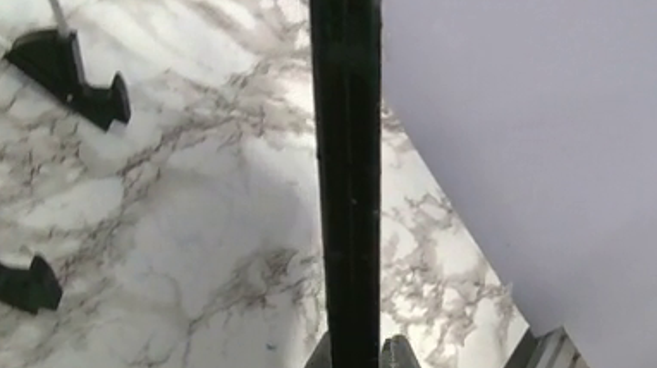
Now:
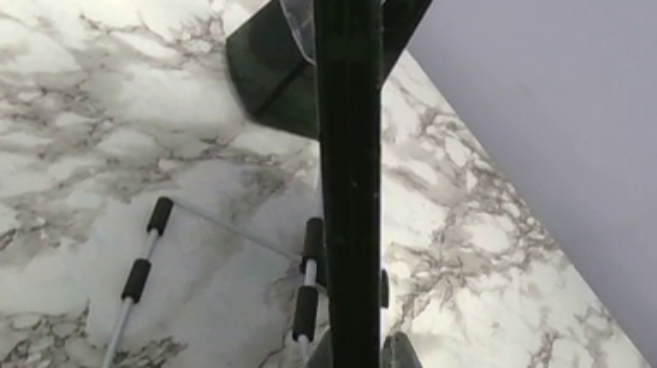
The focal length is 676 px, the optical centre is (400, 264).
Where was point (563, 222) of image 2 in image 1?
[421, 110]
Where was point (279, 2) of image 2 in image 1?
out of view
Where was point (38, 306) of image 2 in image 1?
out of view
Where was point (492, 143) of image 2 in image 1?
hidden
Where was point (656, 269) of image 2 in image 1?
[506, 163]
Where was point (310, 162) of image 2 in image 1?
out of view
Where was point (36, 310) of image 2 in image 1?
out of view
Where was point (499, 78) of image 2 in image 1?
out of view
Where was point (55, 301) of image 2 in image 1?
out of view
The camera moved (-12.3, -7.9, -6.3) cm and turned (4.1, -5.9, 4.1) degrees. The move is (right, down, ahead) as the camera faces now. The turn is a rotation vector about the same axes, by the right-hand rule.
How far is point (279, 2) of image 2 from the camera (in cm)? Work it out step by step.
Same point in image 1: out of view, so can't triangulate
Depth ≈ 54.4 cm
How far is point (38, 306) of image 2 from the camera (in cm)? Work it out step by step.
Same point in image 1: out of view, so can't triangulate
Depth ≈ 33.6 cm
